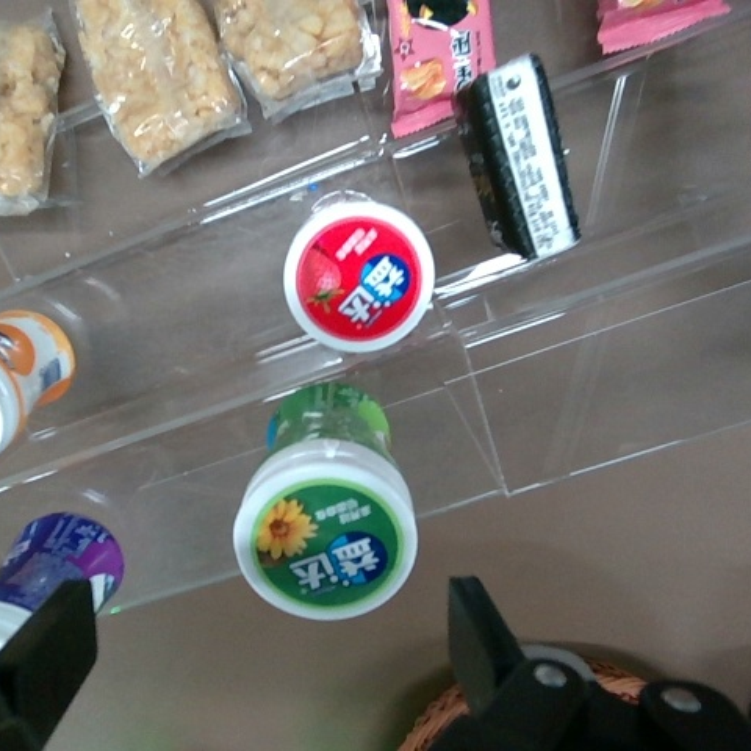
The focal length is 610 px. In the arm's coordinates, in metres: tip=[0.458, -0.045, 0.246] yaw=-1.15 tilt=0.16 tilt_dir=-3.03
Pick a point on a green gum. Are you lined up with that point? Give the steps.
Green gum: at (327, 528)
Going straight down, the gripper lands at: (286, 533)
Error right in the picture: about 0.012 m
Error up in the picture: about 0.001 m
Picture right, in the arm's axes = (cos(yaw), sin(yaw)) = (cos(-1.15), sin(-1.15)) = (0.408, -0.913)
Picture up, in the arm's axes = (-sin(yaw), cos(yaw)) = (0.913, 0.408)
Move = error right * picture right + error up * picture up = 0.012 * (0.408, -0.913) + 0.001 * (0.913, 0.408) = (0.006, -0.011) m
Goal = tip + move = (0.458, -0.045) + (0.006, -0.011) = (0.464, -0.056) m
Distance to move = sqrt(0.006^2 + (-0.011)^2) = 0.013 m
Lined up (within 0.02 m)? 0.013 < 0.02, so yes
